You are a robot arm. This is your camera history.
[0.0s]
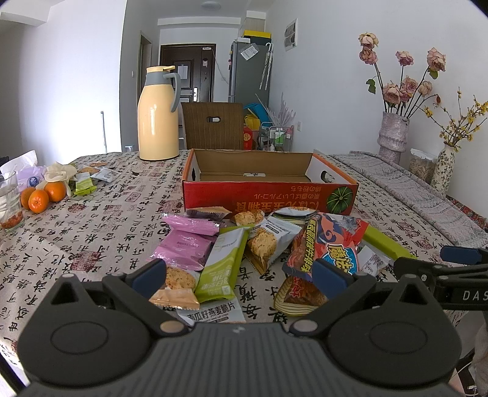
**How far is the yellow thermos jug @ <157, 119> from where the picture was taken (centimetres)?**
64.3cm

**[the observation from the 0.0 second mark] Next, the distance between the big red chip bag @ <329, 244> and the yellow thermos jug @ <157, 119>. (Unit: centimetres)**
61.5cm

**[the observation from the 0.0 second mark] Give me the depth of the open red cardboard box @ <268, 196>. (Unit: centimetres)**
38.2cm

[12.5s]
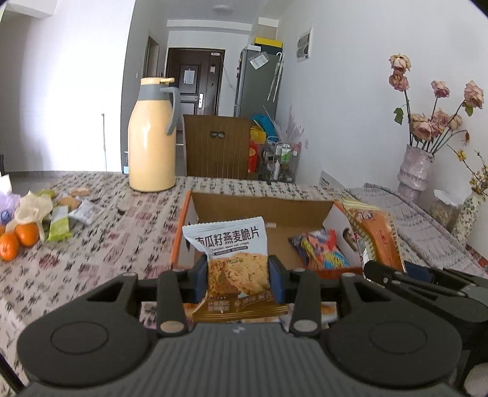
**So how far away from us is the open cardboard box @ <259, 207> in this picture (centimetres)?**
48.2cm

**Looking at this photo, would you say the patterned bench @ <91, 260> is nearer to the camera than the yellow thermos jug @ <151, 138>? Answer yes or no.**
yes

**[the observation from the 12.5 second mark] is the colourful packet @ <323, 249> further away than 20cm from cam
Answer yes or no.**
yes

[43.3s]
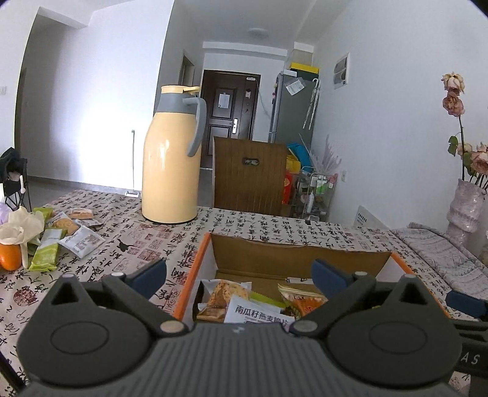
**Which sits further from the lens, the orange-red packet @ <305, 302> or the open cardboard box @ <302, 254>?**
the open cardboard box

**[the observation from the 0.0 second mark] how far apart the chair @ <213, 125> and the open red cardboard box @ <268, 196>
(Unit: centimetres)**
107.7cm

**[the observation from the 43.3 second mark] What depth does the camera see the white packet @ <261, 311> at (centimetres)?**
19.4cm

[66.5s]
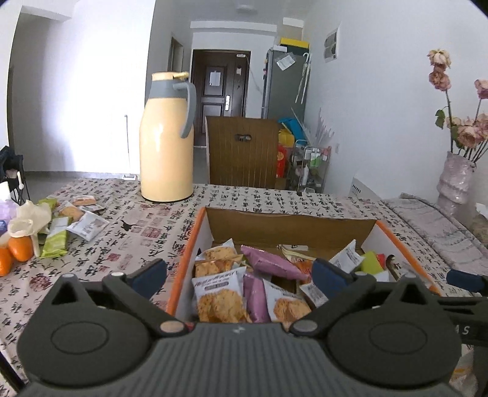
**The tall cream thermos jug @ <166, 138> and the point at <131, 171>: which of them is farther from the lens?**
the point at <131, 171>

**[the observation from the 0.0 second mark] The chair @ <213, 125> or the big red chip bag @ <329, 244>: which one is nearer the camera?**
the big red chip bag

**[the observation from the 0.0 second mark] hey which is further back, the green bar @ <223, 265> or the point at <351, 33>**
the point at <351, 33>

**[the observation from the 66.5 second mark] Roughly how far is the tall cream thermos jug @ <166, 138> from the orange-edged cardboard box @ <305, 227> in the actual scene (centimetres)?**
35.0cm

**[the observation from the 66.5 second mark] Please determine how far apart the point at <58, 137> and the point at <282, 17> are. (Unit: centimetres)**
399.5cm

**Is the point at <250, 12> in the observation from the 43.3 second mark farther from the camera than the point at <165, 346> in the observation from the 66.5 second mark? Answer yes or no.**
yes

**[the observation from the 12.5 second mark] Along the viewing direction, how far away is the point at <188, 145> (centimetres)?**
116.7cm

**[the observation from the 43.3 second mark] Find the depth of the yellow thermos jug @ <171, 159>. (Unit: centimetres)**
46.2cm

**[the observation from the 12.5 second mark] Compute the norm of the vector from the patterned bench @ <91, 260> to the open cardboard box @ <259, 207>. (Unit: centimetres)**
34.6cm

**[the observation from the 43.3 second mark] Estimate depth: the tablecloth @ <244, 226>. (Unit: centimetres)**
55.3cm

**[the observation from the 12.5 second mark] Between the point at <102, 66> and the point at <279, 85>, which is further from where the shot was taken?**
the point at <279, 85>

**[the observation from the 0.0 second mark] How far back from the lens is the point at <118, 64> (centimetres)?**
212.2cm

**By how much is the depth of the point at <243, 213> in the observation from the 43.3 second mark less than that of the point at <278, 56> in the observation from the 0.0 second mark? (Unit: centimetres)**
185.7cm

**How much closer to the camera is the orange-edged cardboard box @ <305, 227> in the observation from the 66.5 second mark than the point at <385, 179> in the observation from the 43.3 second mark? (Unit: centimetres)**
80.4cm

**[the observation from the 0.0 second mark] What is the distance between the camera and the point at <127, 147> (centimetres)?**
262.9cm

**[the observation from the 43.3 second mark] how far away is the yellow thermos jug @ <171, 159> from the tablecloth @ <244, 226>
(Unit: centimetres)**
23.3cm

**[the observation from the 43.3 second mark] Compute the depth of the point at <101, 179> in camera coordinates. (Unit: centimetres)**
266.9cm

